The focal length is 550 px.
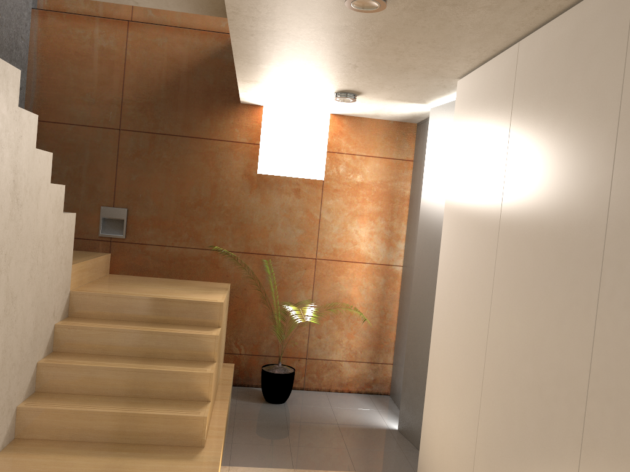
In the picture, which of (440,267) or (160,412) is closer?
(160,412)

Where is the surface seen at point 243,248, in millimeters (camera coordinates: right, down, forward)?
(-639, 113, 4867)

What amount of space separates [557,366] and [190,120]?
12.2ft

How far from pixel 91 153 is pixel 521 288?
12.4 feet

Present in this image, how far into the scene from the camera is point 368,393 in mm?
5052

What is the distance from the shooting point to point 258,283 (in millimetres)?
4896

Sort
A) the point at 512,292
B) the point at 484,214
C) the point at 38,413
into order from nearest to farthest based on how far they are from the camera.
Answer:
the point at 512,292
the point at 484,214
the point at 38,413

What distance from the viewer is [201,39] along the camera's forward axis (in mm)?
4743

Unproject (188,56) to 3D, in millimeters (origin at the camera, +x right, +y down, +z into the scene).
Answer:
(-1098, -1563, 4739)

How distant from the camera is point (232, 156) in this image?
4.82 metres

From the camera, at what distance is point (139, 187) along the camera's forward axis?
4748 millimetres

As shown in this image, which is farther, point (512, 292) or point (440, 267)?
point (440, 267)

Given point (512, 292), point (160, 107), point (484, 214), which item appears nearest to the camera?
point (512, 292)

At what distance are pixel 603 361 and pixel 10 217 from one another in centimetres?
271

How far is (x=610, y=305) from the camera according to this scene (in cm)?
175

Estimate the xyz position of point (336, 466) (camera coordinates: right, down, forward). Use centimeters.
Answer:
(14, 149, 353)

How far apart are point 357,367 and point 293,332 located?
0.78 metres

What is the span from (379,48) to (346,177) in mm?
2068

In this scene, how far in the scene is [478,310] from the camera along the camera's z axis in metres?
2.75

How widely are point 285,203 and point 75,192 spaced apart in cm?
180

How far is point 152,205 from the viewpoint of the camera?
477cm

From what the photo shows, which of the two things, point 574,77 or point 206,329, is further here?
point 206,329

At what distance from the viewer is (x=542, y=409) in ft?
6.87
